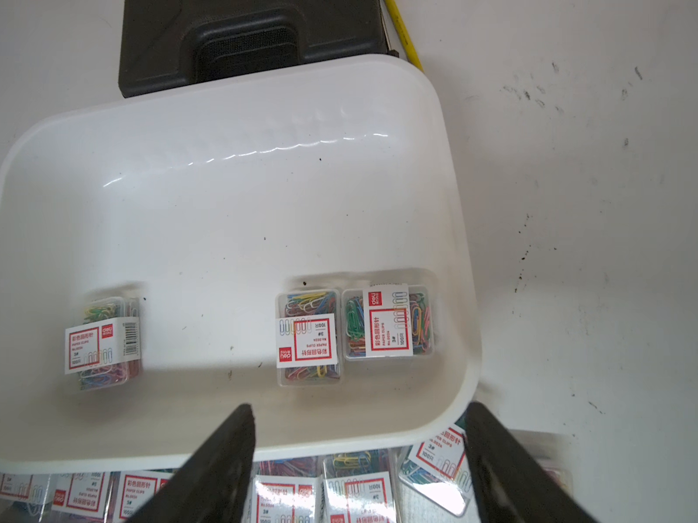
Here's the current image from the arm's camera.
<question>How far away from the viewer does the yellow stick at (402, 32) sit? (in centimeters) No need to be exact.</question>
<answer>29</answer>
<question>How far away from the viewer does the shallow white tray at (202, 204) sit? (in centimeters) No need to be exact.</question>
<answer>29</answer>
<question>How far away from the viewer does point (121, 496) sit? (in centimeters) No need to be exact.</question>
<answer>23</answer>
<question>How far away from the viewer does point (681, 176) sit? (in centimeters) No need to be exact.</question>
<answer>24</answer>
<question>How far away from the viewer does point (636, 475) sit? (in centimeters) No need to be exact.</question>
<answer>21</answer>
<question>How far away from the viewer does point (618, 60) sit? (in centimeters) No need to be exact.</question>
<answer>27</answer>
